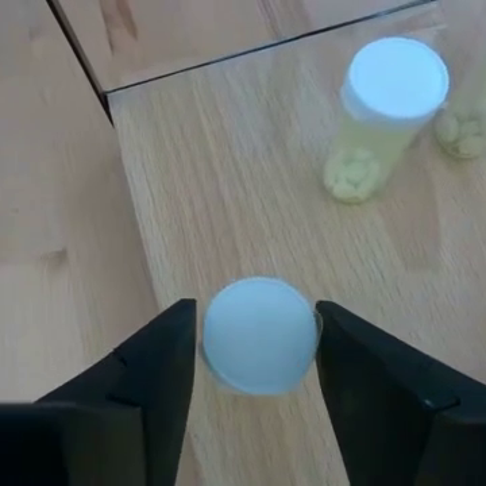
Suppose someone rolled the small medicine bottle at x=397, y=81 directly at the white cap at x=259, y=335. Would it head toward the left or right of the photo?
left

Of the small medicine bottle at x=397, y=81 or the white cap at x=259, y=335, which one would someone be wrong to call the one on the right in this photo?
the white cap

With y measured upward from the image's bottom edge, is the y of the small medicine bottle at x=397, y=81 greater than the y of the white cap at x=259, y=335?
yes

